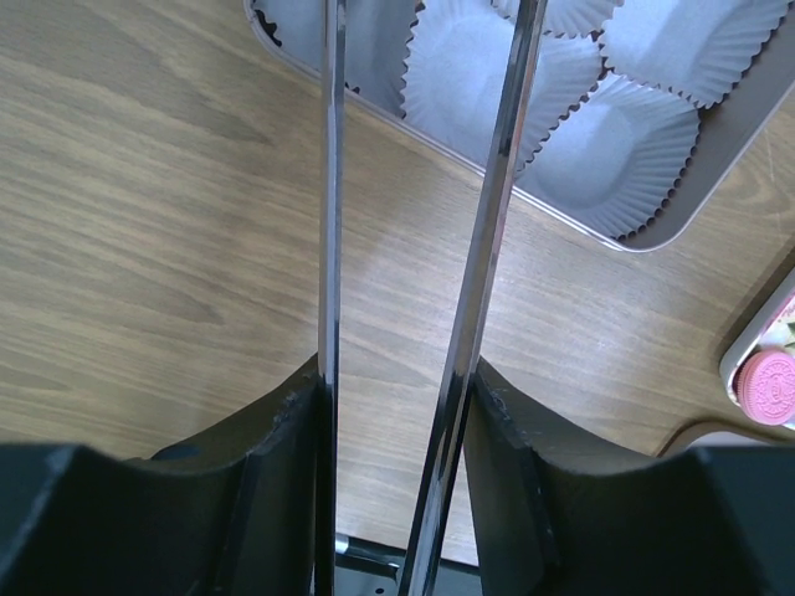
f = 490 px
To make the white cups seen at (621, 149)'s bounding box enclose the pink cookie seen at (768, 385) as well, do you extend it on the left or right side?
right

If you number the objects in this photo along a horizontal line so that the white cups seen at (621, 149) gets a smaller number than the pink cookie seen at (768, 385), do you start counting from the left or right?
left

